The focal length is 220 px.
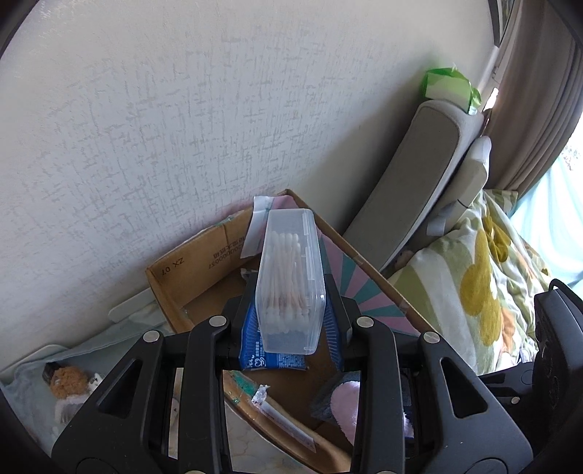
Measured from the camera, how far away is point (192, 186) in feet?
0.54

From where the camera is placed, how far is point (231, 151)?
167 mm

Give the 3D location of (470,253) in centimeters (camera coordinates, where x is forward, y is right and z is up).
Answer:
(39.0, 41.5, -5.7)

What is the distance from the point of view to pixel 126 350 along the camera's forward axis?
172mm

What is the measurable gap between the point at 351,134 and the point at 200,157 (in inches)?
8.05

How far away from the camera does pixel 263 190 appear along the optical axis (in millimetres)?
230

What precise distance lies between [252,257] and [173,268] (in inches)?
4.37

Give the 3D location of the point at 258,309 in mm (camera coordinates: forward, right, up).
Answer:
(97, -14, -37)

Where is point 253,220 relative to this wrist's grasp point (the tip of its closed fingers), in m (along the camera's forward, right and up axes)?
(0.092, -0.036, 0.043)

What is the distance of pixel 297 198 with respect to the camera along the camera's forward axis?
0.23 meters

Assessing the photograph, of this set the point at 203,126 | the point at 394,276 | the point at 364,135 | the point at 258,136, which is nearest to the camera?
the point at 203,126

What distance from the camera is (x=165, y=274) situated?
163 millimetres

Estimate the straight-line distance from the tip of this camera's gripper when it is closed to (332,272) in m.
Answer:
0.10

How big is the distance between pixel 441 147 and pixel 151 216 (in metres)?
0.41

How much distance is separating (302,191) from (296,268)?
0.19 m

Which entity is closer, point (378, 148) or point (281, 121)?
point (281, 121)

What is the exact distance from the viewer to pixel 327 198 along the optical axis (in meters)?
0.35

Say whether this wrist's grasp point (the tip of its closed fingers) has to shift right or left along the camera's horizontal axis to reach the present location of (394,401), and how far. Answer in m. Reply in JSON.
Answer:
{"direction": "right", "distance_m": 0.028}

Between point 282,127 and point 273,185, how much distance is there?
0.07 meters

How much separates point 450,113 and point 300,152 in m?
0.28

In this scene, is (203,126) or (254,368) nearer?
(203,126)

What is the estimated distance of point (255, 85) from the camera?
0.448ft

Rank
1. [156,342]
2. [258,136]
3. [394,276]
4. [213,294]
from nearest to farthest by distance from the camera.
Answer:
[156,342] → [258,136] → [213,294] → [394,276]

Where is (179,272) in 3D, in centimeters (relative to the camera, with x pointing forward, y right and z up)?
(17.6, -9.6, -3.8)

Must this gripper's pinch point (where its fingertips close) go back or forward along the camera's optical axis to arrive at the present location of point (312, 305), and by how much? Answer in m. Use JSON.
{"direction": "back", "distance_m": 0.035}

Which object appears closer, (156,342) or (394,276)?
(156,342)

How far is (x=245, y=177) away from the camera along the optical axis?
0.651ft
